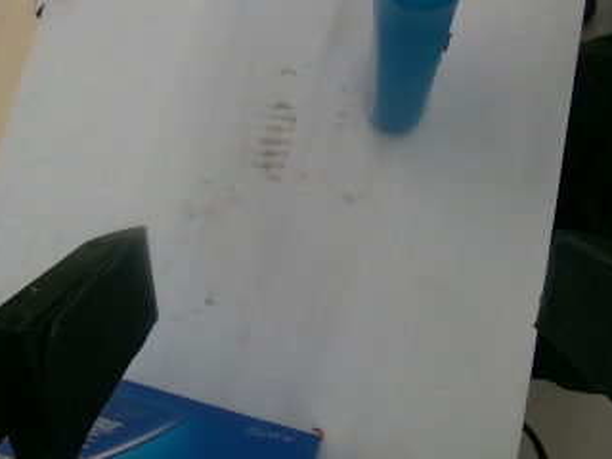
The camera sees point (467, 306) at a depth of thirty-three centimetres.
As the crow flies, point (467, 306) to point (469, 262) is three centimetres.
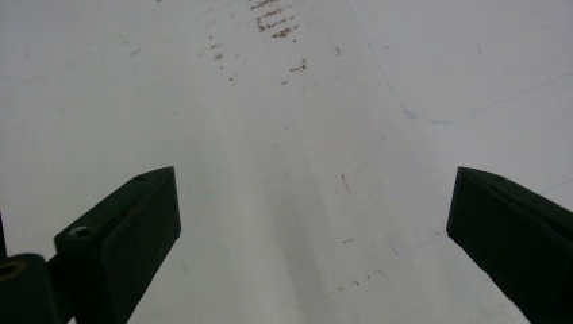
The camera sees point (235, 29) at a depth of twenty-four centimetres.
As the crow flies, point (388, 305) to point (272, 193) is eleven centimetres.
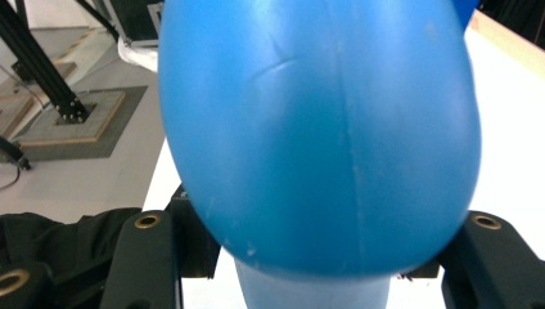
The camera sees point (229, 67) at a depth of five centimetres.
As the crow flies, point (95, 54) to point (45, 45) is fifty-nine centimetres.
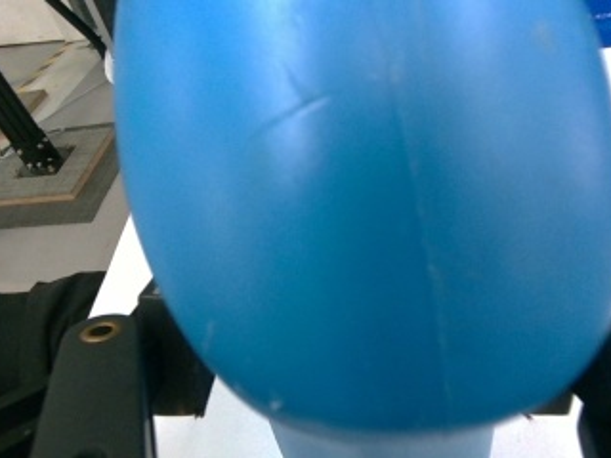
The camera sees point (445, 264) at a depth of five centimetres.
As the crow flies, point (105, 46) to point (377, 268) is two hundred thirty-eight centimetres.
